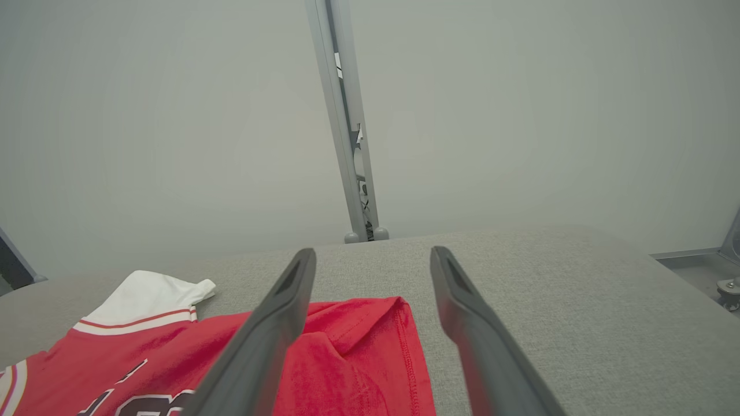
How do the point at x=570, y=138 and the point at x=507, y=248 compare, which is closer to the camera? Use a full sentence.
Looking at the point at x=570, y=138 and the point at x=507, y=248, the camera sits closer to the point at x=507, y=248.
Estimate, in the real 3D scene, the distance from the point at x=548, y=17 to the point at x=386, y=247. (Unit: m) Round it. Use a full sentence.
The distance separating the point at x=548, y=17 and the point at x=386, y=247 is roughly 0.53 m.
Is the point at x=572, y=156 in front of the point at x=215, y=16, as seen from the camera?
No.
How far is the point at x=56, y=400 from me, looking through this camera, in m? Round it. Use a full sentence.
In camera coordinates, the point at x=56, y=400 has a depth of 0.23 m.
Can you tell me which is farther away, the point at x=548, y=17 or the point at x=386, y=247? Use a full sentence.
Depth comparison of the point at x=548, y=17 and the point at x=386, y=247: the farther is the point at x=548, y=17.
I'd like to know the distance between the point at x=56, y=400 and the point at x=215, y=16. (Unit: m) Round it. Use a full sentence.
The straight-line distance between the point at x=56, y=400 and the point at x=215, y=16 is 0.64 m.
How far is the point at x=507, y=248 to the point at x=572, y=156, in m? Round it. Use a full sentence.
As the crow flies, the point at x=507, y=248 to the point at x=572, y=156 is 0.42 m.
